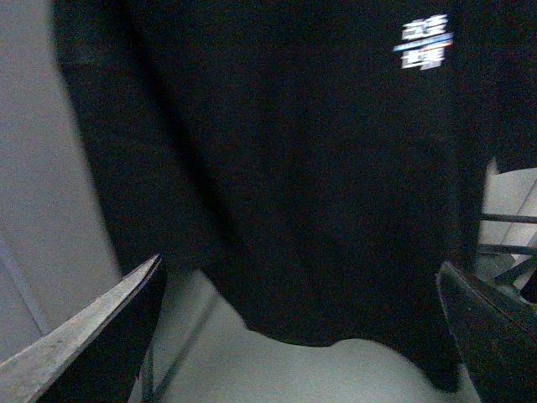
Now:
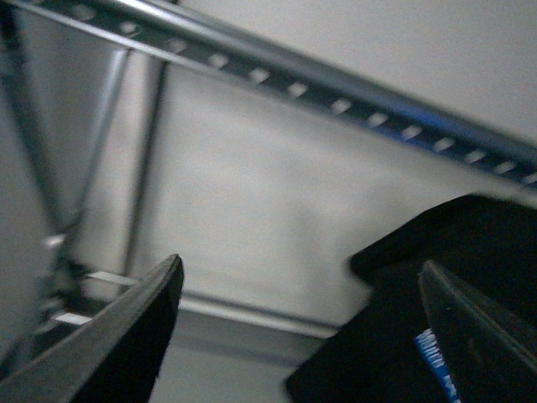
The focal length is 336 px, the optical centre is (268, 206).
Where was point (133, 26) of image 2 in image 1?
out of view
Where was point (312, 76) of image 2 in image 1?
out of view
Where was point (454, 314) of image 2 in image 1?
on the gripper
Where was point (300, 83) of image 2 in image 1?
out of view
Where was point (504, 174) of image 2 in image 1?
out of view
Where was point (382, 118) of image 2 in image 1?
out of view
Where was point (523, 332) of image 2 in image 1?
on the gripper
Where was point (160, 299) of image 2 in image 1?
on the gripper
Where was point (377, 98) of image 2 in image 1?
out of view
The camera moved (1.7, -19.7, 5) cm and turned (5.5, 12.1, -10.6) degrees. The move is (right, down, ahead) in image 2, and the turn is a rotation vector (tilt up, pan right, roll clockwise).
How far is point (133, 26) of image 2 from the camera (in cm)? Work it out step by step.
Same point in image 1: out of view, so can't triangulate
Depth ≈ 39.2 cm
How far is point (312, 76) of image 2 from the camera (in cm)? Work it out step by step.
Same point in image 1: out of view, so can't triangulate
Depth ≈ 41.0 cm
